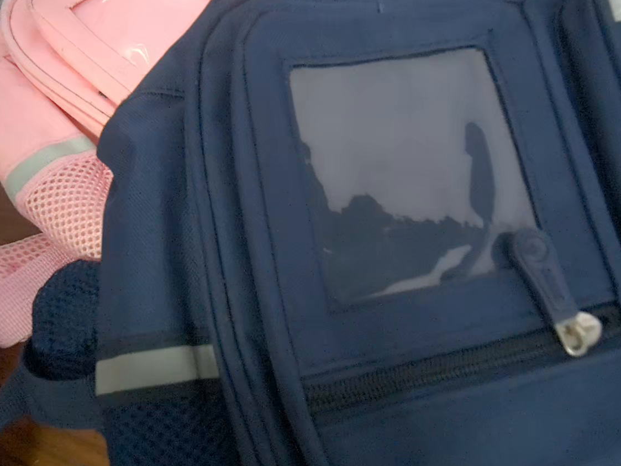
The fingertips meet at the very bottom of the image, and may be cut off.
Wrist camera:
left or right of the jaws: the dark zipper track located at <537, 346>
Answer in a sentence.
To reach the dark zipper track located at <537, 346>, the hand has to go right.
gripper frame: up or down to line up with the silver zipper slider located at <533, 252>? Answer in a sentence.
In the gripper's own frame, the vertical direction toward the silver zipper slider located at <533, 252> is up.
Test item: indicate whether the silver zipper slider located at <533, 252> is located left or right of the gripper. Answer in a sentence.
The silver zipper slider located at <533, 252> lies to the gripper's right.
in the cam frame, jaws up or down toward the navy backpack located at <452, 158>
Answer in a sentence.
In my own camera frame, to point at the navy backpack located at <452, 158> I have to go up.
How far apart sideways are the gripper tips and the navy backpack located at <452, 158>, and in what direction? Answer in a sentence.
Measured left/right from the fingertips, the navy backpack located at <452, 158> sits 6.5 cm right.
